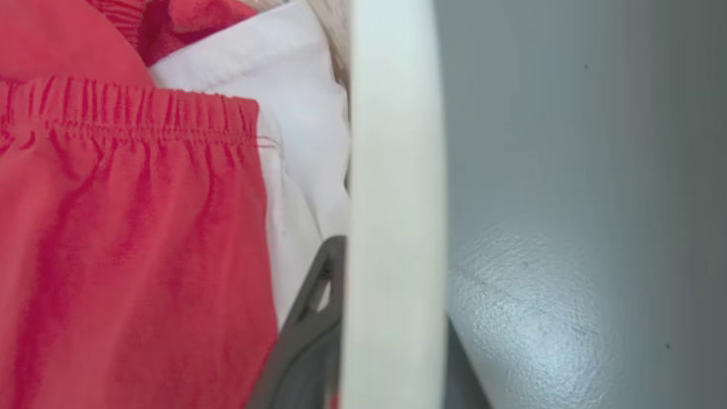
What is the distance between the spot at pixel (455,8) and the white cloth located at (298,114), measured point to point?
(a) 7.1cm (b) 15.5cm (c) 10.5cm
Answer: (c) 10.5cm
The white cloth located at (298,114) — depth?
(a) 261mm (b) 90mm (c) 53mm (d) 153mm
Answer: (d) 153mm
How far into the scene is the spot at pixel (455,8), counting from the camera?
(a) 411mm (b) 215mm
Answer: (b) 215mm
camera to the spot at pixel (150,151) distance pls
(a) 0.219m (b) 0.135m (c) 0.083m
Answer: (b) 0.135m
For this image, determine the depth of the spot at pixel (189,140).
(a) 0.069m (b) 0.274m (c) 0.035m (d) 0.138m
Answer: (d) 0.138m
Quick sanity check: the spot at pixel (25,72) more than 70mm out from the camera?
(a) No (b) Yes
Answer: (b) Yes
